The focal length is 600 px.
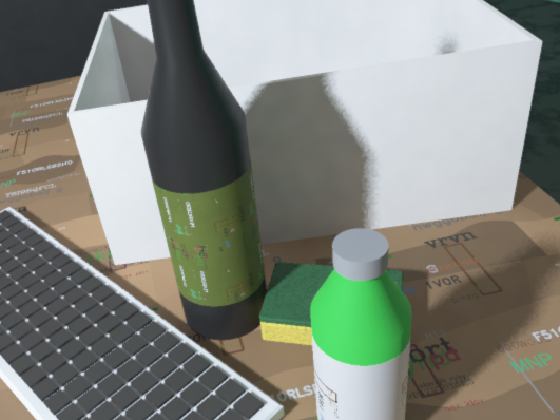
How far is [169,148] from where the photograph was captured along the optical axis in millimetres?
396

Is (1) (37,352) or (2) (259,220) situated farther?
(2) (259,220)

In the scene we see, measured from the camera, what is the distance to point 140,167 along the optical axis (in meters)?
0.535

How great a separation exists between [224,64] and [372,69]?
13.05 inches

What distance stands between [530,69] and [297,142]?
7.99 inches

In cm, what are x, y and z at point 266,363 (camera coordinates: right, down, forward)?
(-1.1, 12.3, 47.8)

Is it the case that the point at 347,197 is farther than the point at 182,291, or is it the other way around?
the point at 347,197

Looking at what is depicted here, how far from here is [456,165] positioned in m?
0.580

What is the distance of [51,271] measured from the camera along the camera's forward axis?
566mm

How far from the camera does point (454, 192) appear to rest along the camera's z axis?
59.8 cm

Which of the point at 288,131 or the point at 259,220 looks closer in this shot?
the point at 288,131

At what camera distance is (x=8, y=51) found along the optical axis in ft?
6.079

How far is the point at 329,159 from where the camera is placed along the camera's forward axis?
55.8 centimetres

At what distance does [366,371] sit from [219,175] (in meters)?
0.161

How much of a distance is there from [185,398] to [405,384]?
0.526 feet

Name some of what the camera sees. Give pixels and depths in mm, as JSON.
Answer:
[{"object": "bottle", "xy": [361, 349], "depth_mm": 341}, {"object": "keyboard", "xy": [94, 361], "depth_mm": 469}]

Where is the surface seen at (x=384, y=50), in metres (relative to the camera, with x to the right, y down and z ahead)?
(0.137, -0.212, 0.820)

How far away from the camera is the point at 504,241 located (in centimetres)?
58.1
